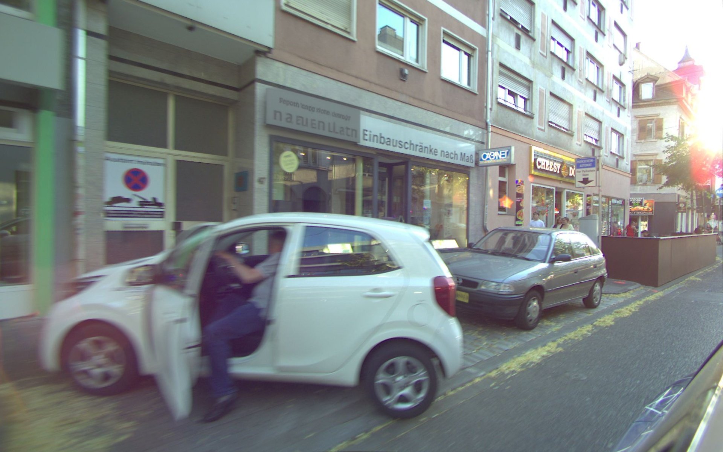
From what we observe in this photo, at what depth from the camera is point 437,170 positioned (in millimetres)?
11751

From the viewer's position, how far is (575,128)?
16.9m

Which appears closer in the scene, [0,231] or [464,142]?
[0,231]

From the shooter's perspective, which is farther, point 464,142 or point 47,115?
point 464,142

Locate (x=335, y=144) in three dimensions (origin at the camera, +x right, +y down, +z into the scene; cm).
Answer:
(-44, -158, 798)

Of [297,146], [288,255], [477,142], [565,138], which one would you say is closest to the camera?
[288,255]

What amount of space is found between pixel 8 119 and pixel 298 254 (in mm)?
4239

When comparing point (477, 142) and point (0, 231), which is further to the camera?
point (477, 142)

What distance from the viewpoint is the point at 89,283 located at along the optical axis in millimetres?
3009

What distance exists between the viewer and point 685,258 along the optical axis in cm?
1147

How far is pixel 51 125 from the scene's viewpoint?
4.88 metres

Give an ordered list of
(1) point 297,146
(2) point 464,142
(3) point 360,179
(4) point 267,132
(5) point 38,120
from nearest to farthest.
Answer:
(5) point 38,120, (4) point 267,132, (1) point 297,146, (3) point 360,179, (2) point 464,142

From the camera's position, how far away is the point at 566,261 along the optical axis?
5875 millimetres

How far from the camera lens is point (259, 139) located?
6.81 meters

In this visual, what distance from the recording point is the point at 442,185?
1163 cm

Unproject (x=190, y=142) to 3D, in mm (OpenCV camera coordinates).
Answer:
(-3140, -1441, 7059)

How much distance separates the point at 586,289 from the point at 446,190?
5.67 metres

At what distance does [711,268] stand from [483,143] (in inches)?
391

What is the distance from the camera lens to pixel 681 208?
3267cm

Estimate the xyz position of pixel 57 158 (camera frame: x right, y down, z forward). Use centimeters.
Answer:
(-397, -81, 497)

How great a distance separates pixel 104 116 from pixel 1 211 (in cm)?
174

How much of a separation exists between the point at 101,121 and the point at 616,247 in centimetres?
1190

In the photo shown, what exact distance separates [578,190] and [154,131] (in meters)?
18.4
